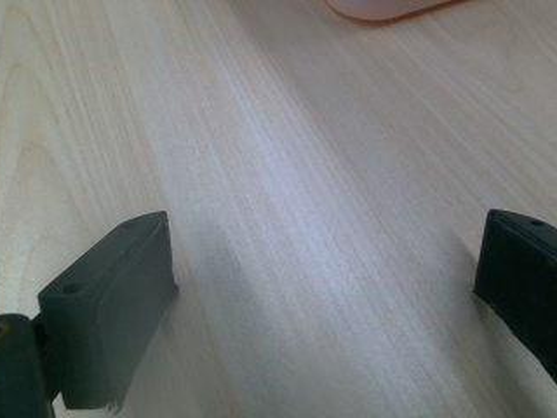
The camera depth at point 270,227 is 11.1cm.
The depth of point 368,117 is 12.9cm.
The distance from the camera to point 335,108 is 13.2cm.
From the lens, point 380,389 is about 8.9cm away.
